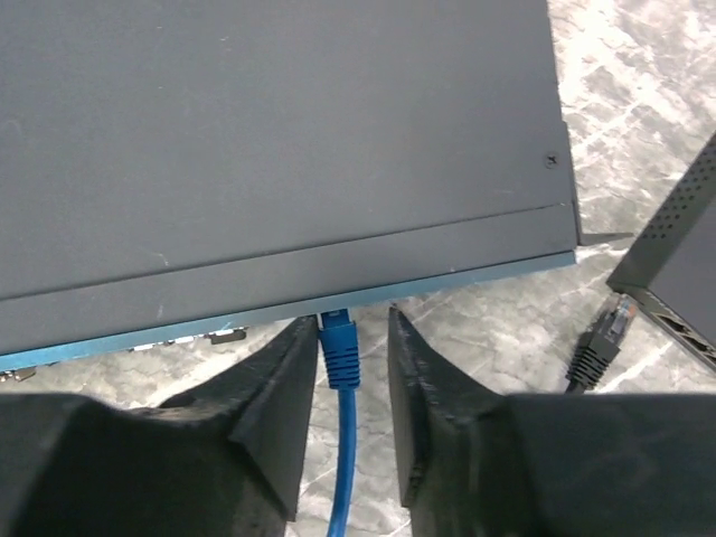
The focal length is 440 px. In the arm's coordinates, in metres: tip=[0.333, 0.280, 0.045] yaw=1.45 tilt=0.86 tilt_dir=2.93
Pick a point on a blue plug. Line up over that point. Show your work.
Blue plug: pixel (339, 349)
Going straight down, the gripper lands at: (350, 320)
Error right in the picture ~ -0.004 m
Error up in the picture ~ -0.010 m
Picture right, in the arm's axes = (cos(yaw), sin(yaw)) = (cos(1.45), sin(1.45)) = (0.121, 0.993)
Picture up, in the arm's axes = (-sin(yaw), cos(yaw)) = (-0.993, 0.121)
Move = error right * picture right + error up * picture up = -0.004 * (0.121, 0.993) + (-0.010) * (-0.993, 0.121) = (0.009, -0.005) m
New position = tip + move = (0.333, 0.280) + (0.009, -0.005) = (0.342, 0.275) m
Distance to move = sqrt(0.009**2 + (-0.005)**2) = 0.010 m
Already lined up (within 0.02 m)? 0.010 < 0.02, so yes
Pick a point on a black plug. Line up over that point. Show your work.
Black plug: pixel (599, 341)
Going straight down, the gripper lands at: (350, 320)
Error right in the picture ~ 0.105 m
Error up in the picture ~ -0.015 m
Picture right, in the arm's axes = (cos(yaw), sin(yaw)) = (cos(1.45), sin(1.45)) = (0.121, 0.993)
Picture up, in the arm's axes = (-sin(yaw), cos(yaw)) = (-0.993, 0.121)
Move = error right * picture right + error up * picture up = 0.105 * (0.121, 0.993) + (-0.015) * (-0.993, 0.121) = (0.028, 0.102) m
New position = tip + move = (0.333, 0.280) + (0.028, 0.102) = (0.361, 0.382) m
Distance to move = sqrt(0.028**2 + 0.102**2) = 0.106 m
Already lined up (within 0.02 m)? 0.106 >= 0.02, so no
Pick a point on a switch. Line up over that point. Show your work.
Switch: pixel (280, 134)
Going straight down, the gripper lands at: (350, 320)
Error right in the picture ~ -0.022 m
Error up in the picture ~ 0.060 m
Picture right, in the arm's axes = (cos(yaw), sin(yaw)) = (cos(1.45), sin(1.45)) = (0.121, 0.993)
Picture up, in the arm's axes = (-sin(yaw), cos(yaw)) = (-0.993, 0.121)
Move = error right * picture right + error up * picture up = -0.022 * (0.121, 0.993) + 0.060 * (-0.993, 0.121) = (-0.062, -0.015) m
New position = tip + move = (0.333, 0.280) + (-0.062, -0.015) = (0.271, 0.265) m
Distance to move = sqrt((-0.062)**2 + (-0.015)**2) = 0.064 m
Already lined up (within 0.02 m)? 0.064 >= 0.02, so no
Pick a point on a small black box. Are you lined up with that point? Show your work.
Small black box: pixel (677, 269)
Going straight down, the gripper lands at: (350, 320)
Error right in the picture ~ 0.127 m
Error up in the picture ~ 0.016 m
Picture right, in the arm's axes = (cos(yaw), sin(yaw)) = (cos(1.45), sin(1.45)) = (0.121, 0.993)
Picture up, in the arm's axes = (-sin(yaw), cos(yaw)) = (-0.993, 0.121)
Move = error right * picture right + error up * picture up = 0.127 * (0.121, 0.993) + 0.016 * (-0.993, 0.121) = (-0.001, 0.128) m
New position = tip + move = (0.333, 0.280) + (-0.001, 0.128) = (0.332, 0.408) m
Distance to move = sqrt((-0.001)**2 + 0.128**2) = 0.128 m
Lined up (within 0.02 m)? 0.128 >= 0.02, so no
